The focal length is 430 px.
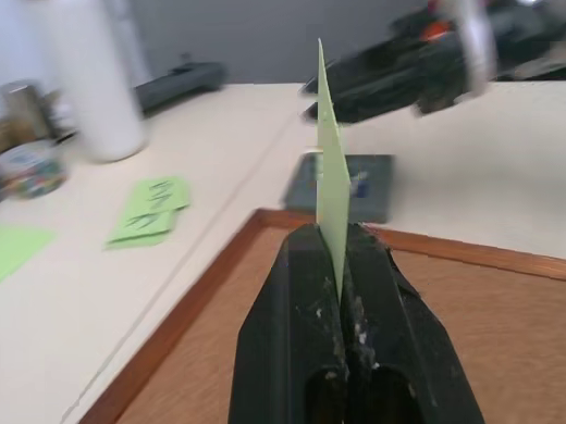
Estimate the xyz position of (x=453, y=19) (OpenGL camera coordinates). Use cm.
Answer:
(9.8, 11.2, -24.2)

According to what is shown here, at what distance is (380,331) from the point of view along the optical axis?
6.1 centimetres

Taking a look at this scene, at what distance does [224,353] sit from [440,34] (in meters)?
0.225

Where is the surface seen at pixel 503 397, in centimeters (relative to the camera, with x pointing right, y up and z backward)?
(10.3, -8.7, -20.0)

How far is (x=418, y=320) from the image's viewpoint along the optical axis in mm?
65

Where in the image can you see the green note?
(331,161)

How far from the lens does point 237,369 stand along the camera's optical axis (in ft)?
0.199

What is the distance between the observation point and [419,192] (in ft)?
1.190

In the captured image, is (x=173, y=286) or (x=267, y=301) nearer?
(x=267, y=301)

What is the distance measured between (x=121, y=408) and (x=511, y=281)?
23.1 centimetres

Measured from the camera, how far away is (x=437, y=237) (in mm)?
294

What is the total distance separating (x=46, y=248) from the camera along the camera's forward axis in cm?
38.1

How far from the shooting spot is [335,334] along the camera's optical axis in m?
0.061

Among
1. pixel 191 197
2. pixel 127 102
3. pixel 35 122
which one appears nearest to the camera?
pixel 191 197

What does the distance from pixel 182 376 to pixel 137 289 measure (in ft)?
0.328

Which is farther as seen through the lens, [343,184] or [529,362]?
[529,362]

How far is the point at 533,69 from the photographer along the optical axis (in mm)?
260

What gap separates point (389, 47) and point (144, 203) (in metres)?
0.264
